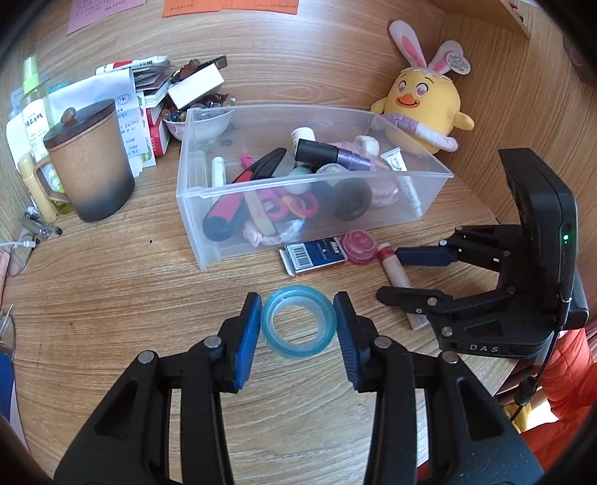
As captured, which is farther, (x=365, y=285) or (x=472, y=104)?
(x=472, y=104)

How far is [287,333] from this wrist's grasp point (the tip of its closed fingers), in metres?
0.036

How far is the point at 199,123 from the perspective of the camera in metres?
0.220

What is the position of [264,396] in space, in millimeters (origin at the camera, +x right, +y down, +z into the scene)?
(-21, 98, 119)

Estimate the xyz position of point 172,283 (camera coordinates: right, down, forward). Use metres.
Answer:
(-0.099, 0.034, 0.159)

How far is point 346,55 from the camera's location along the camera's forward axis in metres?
0.308

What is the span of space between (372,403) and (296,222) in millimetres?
145

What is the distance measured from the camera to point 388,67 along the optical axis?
1.112ft

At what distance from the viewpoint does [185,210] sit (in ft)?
0.397

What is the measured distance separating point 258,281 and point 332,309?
7.7cm

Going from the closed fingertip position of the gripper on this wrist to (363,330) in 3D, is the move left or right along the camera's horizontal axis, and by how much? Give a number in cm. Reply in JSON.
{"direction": "right", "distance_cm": 2.7}

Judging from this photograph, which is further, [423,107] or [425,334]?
[423,107]

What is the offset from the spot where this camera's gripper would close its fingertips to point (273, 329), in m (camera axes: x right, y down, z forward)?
(-0.012, 0.009, -0.024)

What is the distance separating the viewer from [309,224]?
183 mm

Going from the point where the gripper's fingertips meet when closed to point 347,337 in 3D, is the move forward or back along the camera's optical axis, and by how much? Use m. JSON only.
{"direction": "back", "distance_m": 0.044}

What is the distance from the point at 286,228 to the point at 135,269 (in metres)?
0.136

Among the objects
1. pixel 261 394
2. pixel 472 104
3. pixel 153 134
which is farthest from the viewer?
pixel 472 104

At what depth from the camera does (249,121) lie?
0.240 m

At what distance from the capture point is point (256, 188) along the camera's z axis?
131 millimetres

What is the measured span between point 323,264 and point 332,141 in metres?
0.202

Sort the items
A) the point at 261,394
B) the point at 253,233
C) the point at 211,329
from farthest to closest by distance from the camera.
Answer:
1. the point at 253,233
2. the point at 211,329
3. the point at 261,394

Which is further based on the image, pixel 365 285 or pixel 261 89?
pixel 261 89

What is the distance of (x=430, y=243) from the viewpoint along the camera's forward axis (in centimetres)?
23.1

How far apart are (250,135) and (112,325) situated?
9.87 inches

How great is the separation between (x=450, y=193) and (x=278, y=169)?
286 millimetres

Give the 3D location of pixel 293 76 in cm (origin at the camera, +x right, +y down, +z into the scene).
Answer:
(-0.9, -28.3, 32.2)

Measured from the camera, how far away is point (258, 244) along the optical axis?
0.180 metres
